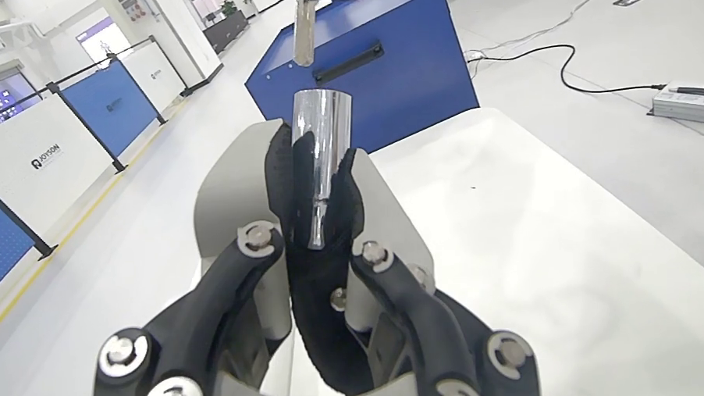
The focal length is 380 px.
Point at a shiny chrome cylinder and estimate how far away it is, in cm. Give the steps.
Location: (322, 114)
Edges: (317, 248), (322, 89)
Size in pixels = √((322 − 317)² + (248 − 89)²) = 159 px
True size ≈ 4.9 cm
Depth = focal length × true size / size in pixels = 380 × 4.9 / 159 = 11.7 cm
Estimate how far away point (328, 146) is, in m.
0.11
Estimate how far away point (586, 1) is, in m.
2.33
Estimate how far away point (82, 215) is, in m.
3.72
